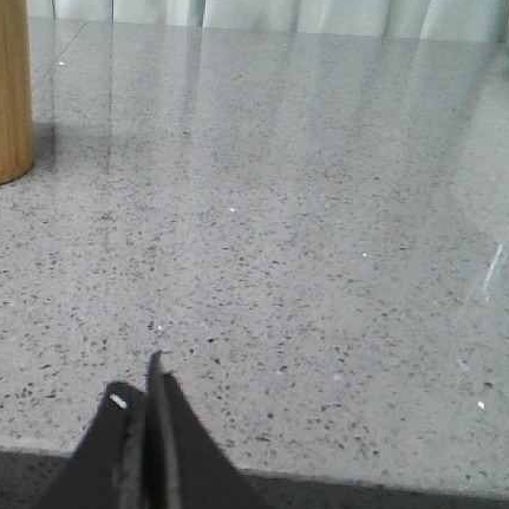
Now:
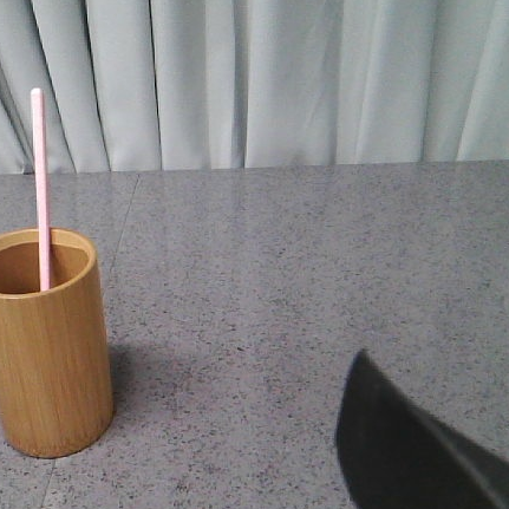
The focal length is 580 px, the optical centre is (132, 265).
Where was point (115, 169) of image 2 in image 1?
[60, 16]
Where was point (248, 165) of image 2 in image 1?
[206, 25]
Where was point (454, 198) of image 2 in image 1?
[417, 58]
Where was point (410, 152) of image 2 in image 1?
[373, 29]
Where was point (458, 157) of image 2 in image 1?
[421, 36]
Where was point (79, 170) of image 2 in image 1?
hidden
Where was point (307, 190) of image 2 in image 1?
[267, 43]
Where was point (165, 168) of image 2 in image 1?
[116, 20]
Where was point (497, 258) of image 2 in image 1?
[462, 94]
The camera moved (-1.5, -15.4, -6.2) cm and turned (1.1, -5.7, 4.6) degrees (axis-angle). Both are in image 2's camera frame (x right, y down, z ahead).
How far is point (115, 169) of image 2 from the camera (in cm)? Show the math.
In image 1: (60, 16)
Lens distortion: small
Without the rotation = (60, 16) rotated by (-1.1, 5.7, -4.6) degrees = (99, 35)
Shift in y = 35 - 169 = -134 px
Pixels from centre = 35 - 265 = -230 px
Depth = (focal length * move down - pixels from centre * move ahead) / shift = (580 * (-15.4) - (-230) * (-6.2)) / (-134) = (-8932 - 1426) / (-134) = -10358 / (-134) = 77.3 cm
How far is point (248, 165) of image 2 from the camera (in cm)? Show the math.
In image 1: (206, 25)
Lens distortion: small
Without the rotation = (206, 25) rotated by (-1.1, 5.7, -4.6) degrees = (245, 27)
Shift in y = 27 - 165 = -138 px
Pixels from centre = 27 - 265 = -238 px
Depth = (focal length * move down - pixels from centre * move ahead) / shift = (580 * (-15.4) - (-238) * (-6.2)) / (-138) = (-8932 - 1475.6) / (-138) = -10407.6 / (-138) = 75.4 cm
